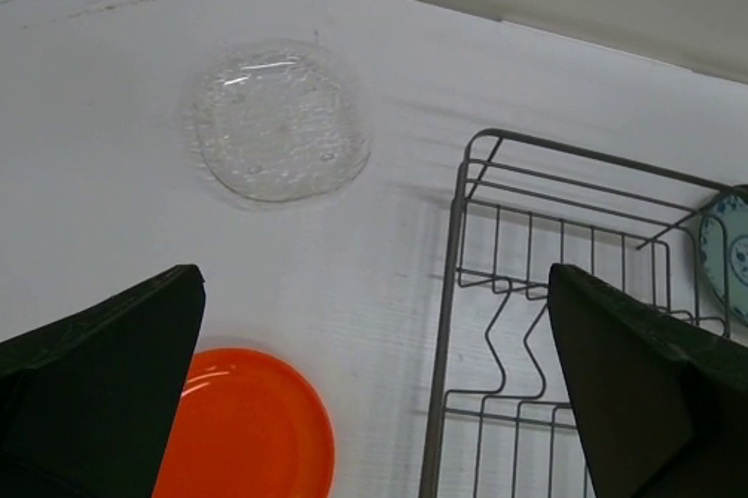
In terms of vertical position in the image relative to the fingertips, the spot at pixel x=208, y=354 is further down.
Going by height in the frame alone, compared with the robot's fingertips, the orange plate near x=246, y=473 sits lower.
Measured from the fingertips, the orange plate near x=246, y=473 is 32 centimeters away.
